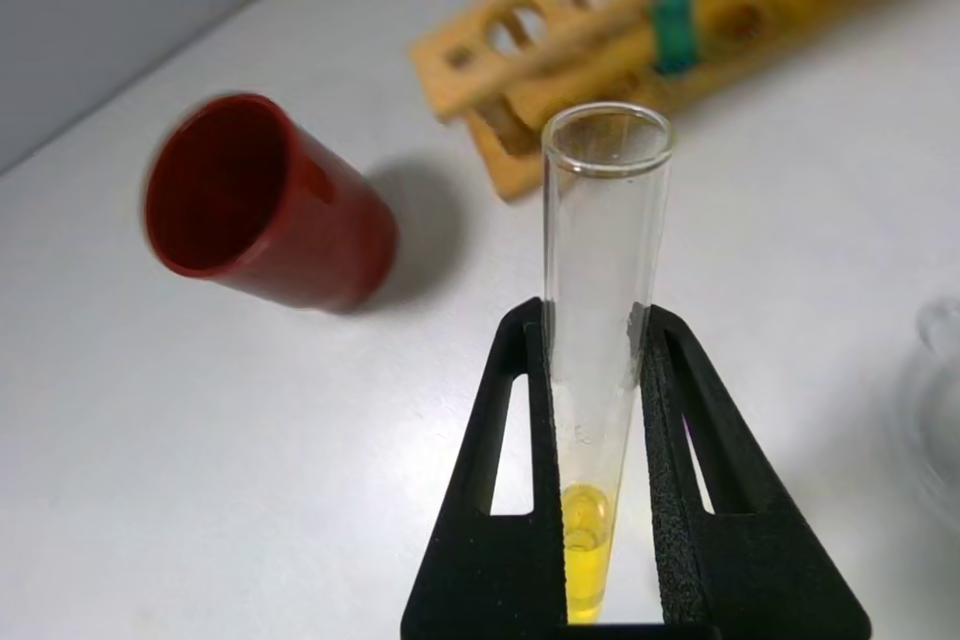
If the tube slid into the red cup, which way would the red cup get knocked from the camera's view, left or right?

left

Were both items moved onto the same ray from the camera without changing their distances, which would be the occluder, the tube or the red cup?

the tube

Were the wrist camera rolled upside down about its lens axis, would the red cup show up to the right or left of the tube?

right

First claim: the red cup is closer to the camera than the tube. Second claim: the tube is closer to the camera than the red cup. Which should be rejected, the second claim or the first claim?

the first claim

